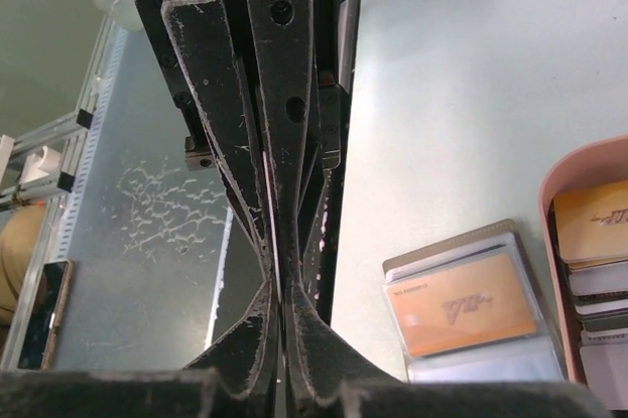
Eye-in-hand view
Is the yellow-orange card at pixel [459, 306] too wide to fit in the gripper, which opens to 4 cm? yep
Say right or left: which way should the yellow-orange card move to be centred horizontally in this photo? left
